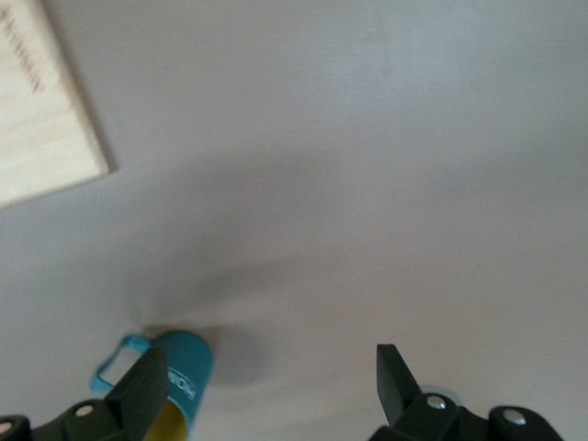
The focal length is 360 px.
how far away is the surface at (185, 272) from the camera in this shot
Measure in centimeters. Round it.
38 cm
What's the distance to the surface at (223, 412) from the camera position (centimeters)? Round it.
43 cm
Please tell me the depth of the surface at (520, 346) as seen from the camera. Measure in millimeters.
402 mm
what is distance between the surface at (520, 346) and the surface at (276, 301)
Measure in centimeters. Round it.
28 cm
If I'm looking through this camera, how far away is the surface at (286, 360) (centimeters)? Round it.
41 cm
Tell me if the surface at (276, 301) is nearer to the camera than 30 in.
yes
